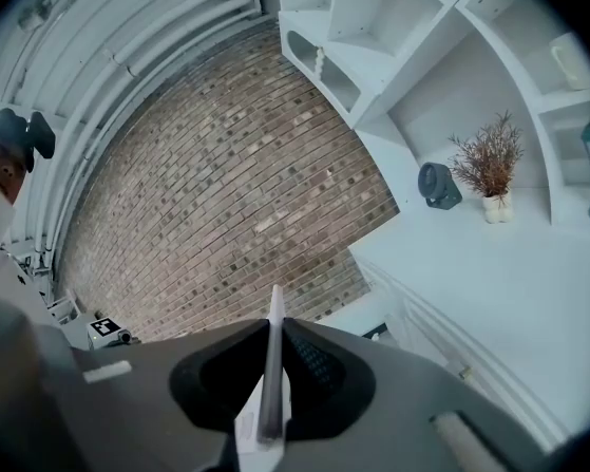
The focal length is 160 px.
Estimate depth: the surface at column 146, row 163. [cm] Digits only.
82.9
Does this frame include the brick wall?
yes
